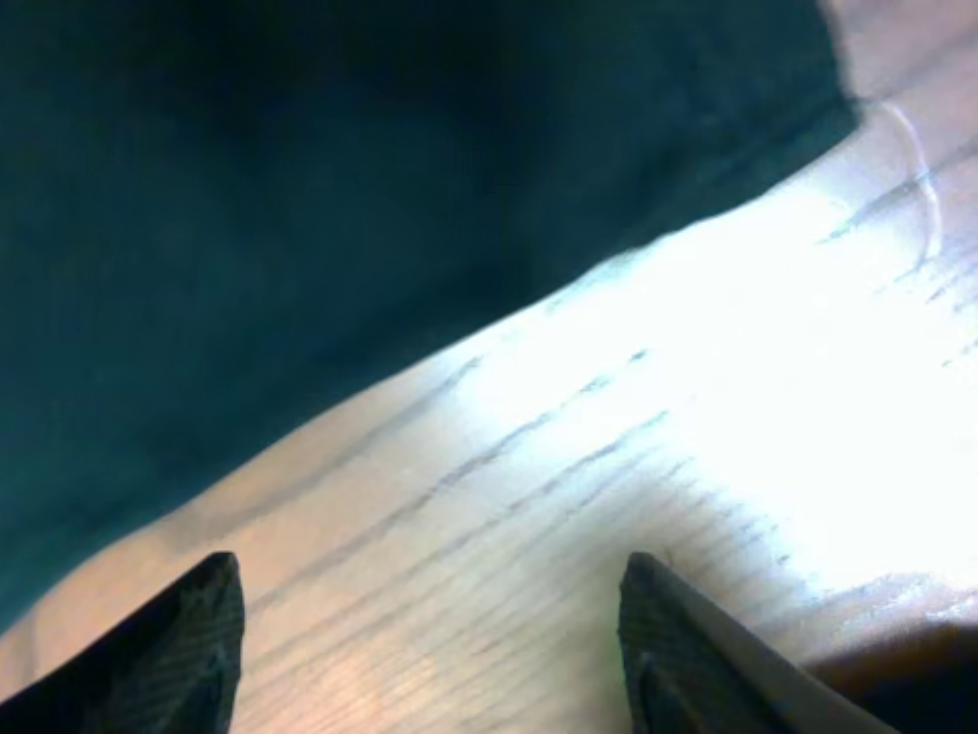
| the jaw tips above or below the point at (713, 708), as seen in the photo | above |
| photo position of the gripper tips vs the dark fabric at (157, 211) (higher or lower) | lower |
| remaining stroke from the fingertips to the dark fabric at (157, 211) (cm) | 5.5 |
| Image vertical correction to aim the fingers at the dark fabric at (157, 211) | up |
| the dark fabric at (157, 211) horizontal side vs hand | left |
